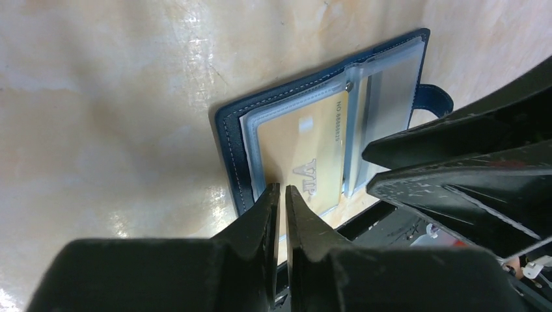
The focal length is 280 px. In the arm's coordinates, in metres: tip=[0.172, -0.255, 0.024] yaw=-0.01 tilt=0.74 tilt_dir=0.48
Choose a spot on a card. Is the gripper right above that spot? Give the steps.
Card: at (312, 142)
Where the gripper would land: (280, 192)
Gap right in the picture ≈ 0.027 m
Gap up in the picture ≈ 0.019 m
Picture right, in the arm's axes = (cos(yaw), sin(yaw)) = (cos(-0.01), sin(-0.01)) = (1.000, -0.010)
Picture up, in the arm's axes = (-sin(yaw), cos(yaw)) = (0.010, 1.000)
Move = gap right × picture right + gap up × picture up = 0.027 × (1.000, -0.010) + 0.019 × (0.010, 1.000) = (0.027, 0.019) m
Target = tip + move = (0.172, -0.255) + (0.027, 0.019) = (0.199, -0.236) m
Distance to move = √(0.027² + 0.019²) = 0.033 m
Lined up (within 0.02 m)? 0.033 ≥ 0.02, so no
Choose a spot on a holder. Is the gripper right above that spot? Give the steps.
Holder: at (227, 130)
Where the gripper would land: (280, 192)
Gap right in the picture ≈ -0.023 m
Gap up in the picture ≈ 0.040 m
Picture right, in the arm's axes = (cos(yaw), sin(yaw)) = (cos(-0.01), sin(-0.01)) = (1.000, -0.010)
Picture up, in the arm's axes = (-sin(yaw), cos(yaw)) = (0.010, 1.000)
Move = gap right × picture right + gap up × picture up = -0.023 × (1.000, -0.010) + 0.040 × (0.010, 1.000) = (-0.023, 0.040) m
Target = tip + move = (0.172, -0.255) + (-0.023, 0.040) = (0.149, -0.215) m
Distance to move = √((-0.023)² + 0.040²) = 0.046 m
Lined up (within 0.02 m)? 0.046 ≥ 0.02, so no
